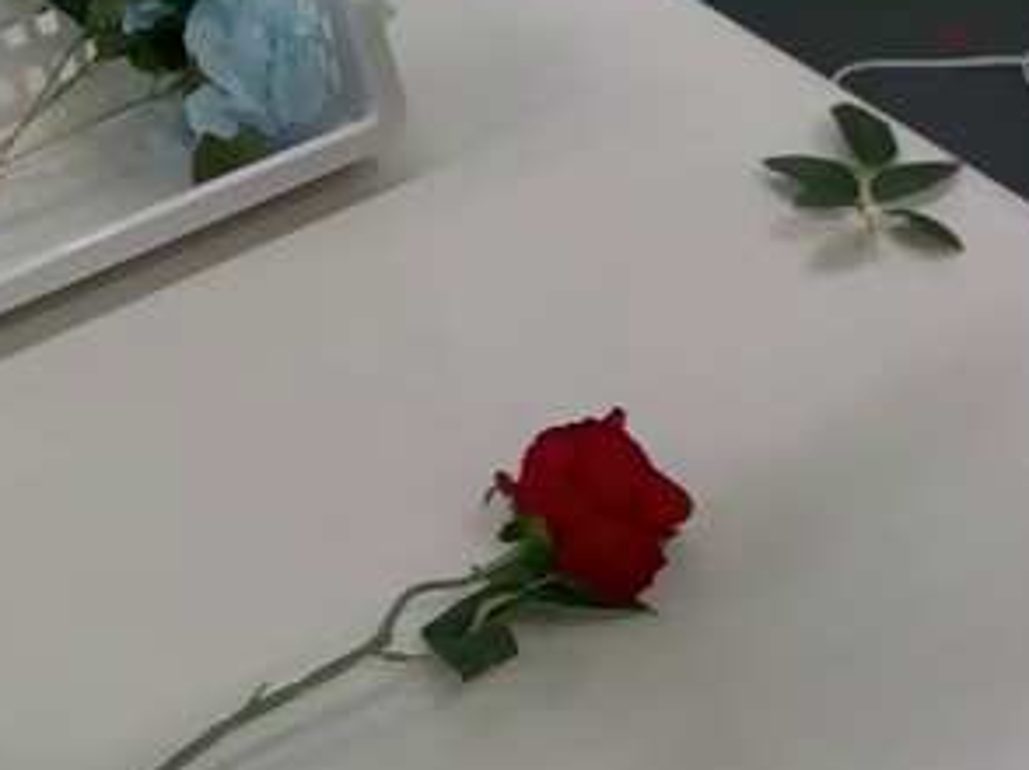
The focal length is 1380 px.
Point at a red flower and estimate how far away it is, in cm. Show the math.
Position in the image: (603, 512)
Edges: (546, 435), (656, 576)
Size in pixels = √((656 - 546)² + (576 - 435)²) = 179 px
Real size ≈ 7.7 cm
Depth = focal length · real size / size in pixels = 1380 · 7.7 / 179 = 59.4 cm
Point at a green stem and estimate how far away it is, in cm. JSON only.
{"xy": [383, 635], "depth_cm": 61.4}
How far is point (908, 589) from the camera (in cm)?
57.8
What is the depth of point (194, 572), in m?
0.666
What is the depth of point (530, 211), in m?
0.831
